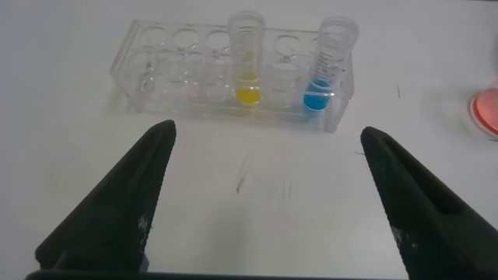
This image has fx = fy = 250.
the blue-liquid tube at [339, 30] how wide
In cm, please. 2.9 cm.
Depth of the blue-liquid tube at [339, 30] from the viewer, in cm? 20.0 cm.
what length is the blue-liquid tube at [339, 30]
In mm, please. 98 mm.
